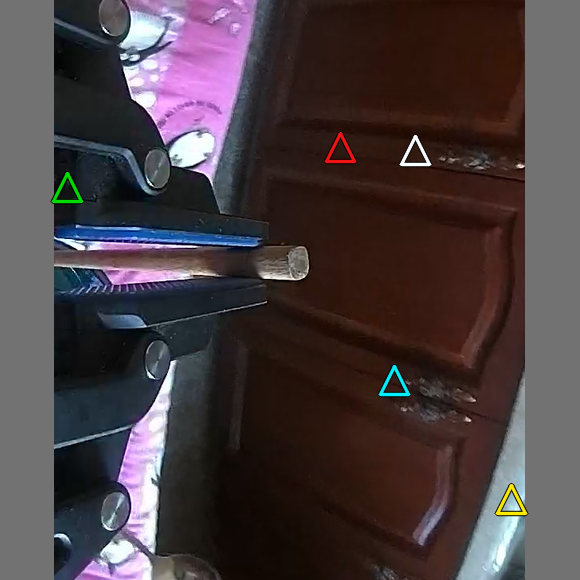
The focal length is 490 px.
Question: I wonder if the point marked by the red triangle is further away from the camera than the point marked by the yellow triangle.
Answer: yes

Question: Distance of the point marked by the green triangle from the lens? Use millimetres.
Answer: 72 mm

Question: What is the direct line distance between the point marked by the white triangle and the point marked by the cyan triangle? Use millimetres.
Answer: 417 mm

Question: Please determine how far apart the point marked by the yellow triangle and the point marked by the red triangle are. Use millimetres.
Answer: 723 mm

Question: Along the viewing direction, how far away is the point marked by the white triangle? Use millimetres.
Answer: 818 mm

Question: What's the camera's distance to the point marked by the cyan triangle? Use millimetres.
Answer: 871 mm

